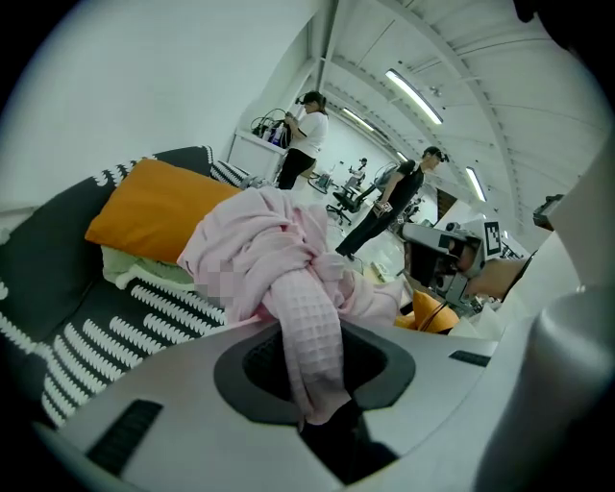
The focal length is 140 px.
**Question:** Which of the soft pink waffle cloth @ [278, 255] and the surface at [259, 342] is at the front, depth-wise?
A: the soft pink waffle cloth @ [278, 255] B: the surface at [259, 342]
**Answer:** B

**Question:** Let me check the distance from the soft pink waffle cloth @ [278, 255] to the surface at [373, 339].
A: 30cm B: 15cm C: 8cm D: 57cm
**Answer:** C

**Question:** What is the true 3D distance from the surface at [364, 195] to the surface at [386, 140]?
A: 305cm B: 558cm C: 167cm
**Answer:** A

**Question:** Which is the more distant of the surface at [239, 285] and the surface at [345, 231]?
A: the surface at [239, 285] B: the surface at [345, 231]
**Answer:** B

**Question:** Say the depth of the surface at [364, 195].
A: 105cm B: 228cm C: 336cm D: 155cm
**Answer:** B

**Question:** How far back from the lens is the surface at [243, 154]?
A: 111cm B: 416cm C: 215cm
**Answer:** A

